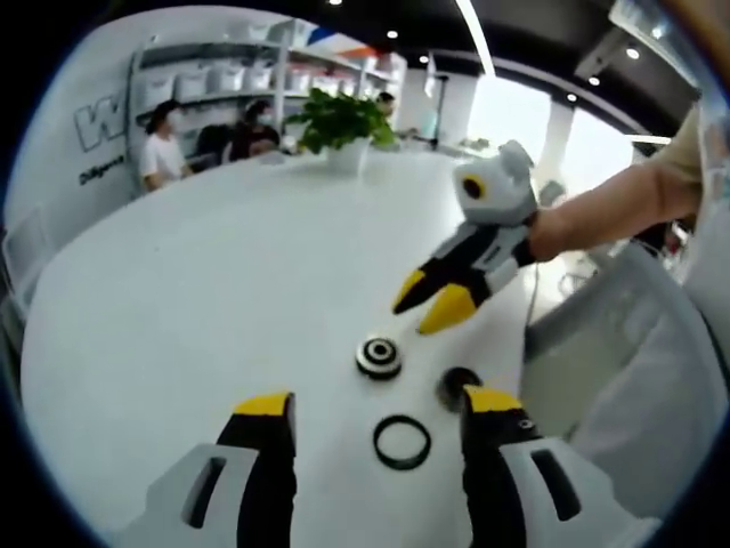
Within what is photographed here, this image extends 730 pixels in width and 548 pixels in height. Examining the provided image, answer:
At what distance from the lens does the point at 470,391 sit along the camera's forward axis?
0.099 metres

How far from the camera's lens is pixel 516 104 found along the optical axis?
314.0 centimetres

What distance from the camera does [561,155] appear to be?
3.140 m

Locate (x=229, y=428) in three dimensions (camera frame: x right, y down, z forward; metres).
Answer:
(-0.054, 0.057, 0.068)

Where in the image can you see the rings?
[403,442]

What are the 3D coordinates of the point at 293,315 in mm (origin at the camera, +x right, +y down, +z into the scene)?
(-87, 39, 256)

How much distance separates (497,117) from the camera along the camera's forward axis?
3441 mm

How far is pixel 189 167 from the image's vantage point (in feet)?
4.718

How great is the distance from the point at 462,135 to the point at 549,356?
495.4 cm

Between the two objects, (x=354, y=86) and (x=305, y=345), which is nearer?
(x=305, y=345)

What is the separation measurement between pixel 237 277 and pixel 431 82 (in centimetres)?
209.6

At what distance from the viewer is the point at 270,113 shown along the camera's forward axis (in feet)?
5.814

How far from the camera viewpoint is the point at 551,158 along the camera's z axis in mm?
3288

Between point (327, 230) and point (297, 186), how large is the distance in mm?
293

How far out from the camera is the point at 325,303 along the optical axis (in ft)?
0.909

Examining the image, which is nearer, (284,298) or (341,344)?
(341,344)

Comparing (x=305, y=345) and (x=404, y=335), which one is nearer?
(x=305, y=345)

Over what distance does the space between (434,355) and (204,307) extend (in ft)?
0.887
